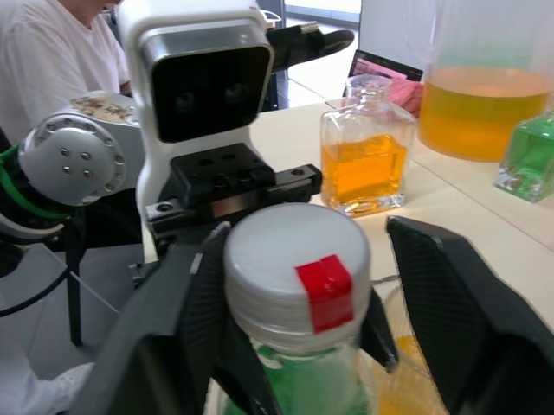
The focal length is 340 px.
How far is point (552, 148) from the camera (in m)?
0.38
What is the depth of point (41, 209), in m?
0.23
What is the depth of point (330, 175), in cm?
40.1
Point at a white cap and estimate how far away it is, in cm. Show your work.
Pixel: (281, 238)
Edges: (296, 203), (296, 352)
Span in pixels = 352 - 203 = 149 px
Real span ≈ 4.3 cm
Depth = focal length · real span / span in pixels = 340 · 4.3 / 149 = 9.8 cm
